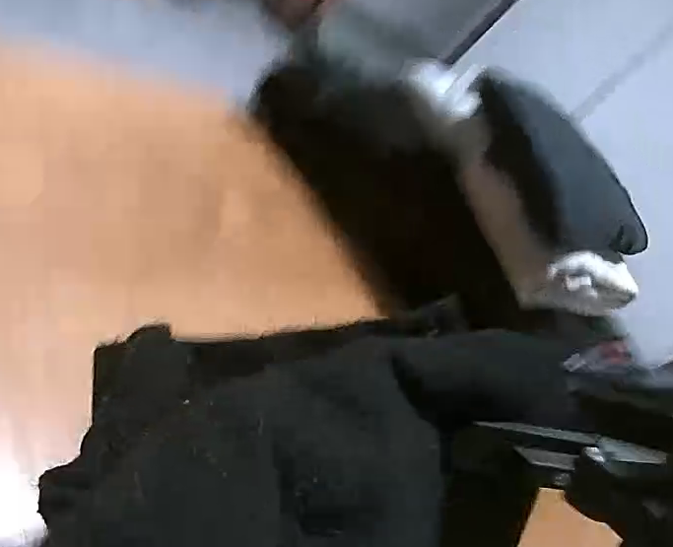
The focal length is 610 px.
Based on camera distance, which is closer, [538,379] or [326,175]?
[538,379]

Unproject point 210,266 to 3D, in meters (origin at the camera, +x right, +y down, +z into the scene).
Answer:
(-0.078, -0.005, 0.373)

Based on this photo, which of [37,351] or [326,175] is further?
[326,175]

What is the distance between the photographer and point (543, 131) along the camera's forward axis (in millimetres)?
502

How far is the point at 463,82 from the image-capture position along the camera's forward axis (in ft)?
1.726

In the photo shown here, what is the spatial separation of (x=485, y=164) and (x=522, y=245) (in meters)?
0.076

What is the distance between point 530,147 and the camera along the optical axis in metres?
0.480

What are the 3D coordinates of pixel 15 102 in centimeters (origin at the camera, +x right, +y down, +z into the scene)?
(-20.0, -11.9, 34.4)

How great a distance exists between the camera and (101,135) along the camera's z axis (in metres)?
0.384

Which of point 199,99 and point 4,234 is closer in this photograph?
point 4,234

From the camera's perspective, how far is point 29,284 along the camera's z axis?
0.265m

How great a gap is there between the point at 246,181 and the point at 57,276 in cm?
22.0

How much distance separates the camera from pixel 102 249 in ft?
1.033

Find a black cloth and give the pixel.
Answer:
(185, 490)

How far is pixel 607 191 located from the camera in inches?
21.92

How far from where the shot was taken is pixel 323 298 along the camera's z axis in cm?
44.1

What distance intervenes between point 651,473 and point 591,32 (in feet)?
10.513
